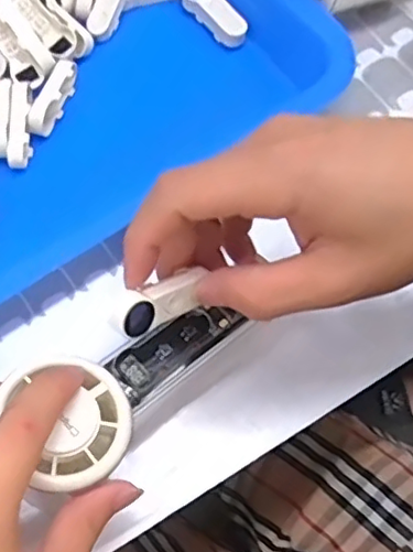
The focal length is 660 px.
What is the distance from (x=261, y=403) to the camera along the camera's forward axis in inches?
13.20

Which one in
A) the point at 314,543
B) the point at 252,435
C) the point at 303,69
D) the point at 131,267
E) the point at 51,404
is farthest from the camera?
the point at 314,543

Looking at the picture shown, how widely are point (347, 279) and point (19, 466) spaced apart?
13.3cm

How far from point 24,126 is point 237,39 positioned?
13.7 centimetres

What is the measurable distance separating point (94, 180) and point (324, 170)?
0.181 metres

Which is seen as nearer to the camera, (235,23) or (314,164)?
(314,164)

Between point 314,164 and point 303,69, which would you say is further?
point 303,69

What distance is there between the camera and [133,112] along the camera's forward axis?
406 millimetres

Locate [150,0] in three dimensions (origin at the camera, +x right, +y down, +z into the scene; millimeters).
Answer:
(-37, -162, 426)

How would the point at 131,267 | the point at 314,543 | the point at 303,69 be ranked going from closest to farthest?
1. the point at 131,267
2. the point at 303,69
3. the point at 314,543

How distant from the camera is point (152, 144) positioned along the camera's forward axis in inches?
15.81

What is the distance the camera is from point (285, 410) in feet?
1.092

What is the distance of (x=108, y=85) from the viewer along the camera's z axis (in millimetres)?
406

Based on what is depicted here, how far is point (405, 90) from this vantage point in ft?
1.400

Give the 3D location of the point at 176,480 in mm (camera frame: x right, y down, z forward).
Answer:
(-15, 102, 316)

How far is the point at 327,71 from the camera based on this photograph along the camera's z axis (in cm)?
39.1

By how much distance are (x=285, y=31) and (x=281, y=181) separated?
7.90 inches

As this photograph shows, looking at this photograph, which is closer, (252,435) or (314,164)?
(314,164)

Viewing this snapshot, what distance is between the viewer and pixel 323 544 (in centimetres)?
48.5

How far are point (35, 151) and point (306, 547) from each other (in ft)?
1.129

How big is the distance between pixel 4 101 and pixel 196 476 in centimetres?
22.7

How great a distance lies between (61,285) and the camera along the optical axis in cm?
34.1

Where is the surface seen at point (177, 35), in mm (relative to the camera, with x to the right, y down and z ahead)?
(-21, -140, 425)
